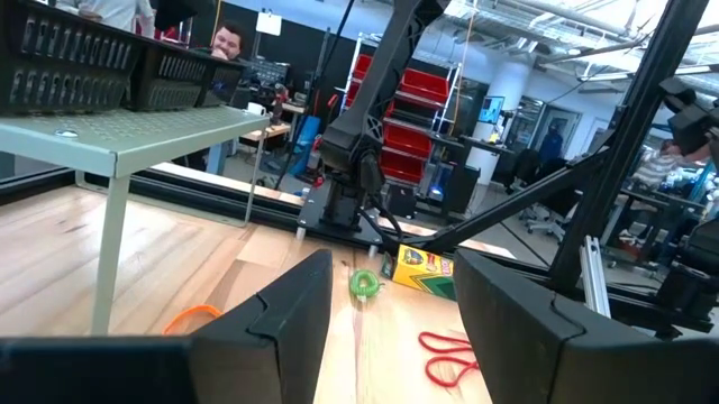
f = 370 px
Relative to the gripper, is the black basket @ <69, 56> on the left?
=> yes
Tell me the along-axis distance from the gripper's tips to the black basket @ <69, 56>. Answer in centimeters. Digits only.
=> 10.5
